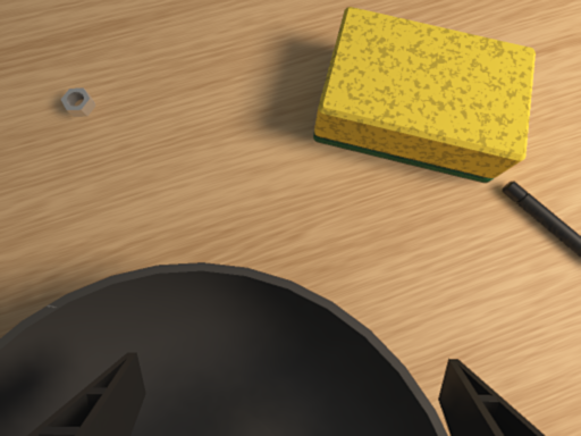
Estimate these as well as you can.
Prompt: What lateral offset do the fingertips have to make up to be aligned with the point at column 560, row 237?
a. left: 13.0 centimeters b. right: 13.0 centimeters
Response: b.

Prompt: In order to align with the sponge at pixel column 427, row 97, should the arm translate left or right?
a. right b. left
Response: a.

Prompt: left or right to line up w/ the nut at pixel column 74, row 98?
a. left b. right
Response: a.

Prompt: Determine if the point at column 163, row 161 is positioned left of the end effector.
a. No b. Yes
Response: b.

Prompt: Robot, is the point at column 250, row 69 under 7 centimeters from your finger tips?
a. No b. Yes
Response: a.

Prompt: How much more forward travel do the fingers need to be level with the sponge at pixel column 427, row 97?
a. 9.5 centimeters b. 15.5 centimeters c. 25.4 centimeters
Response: a.

